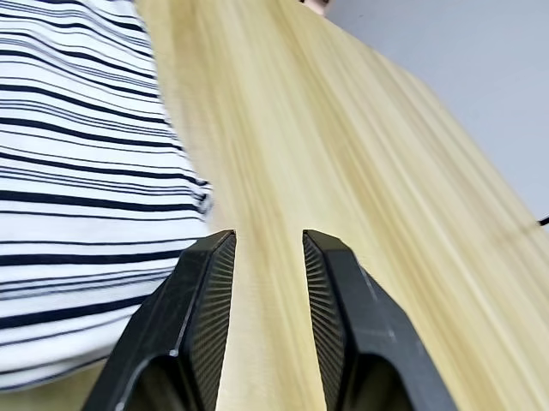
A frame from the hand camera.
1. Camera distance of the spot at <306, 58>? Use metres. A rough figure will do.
Estimated at 0.41 metres.
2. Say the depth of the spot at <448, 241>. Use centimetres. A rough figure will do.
Approximately 31 centimetres.
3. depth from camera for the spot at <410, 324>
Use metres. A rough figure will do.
Somewhere near 0.06 metres.
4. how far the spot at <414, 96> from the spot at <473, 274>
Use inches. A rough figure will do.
approx 21 inches
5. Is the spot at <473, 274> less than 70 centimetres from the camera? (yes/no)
yes
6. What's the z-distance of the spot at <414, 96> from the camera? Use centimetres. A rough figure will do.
Estimated at 66 centimetres.
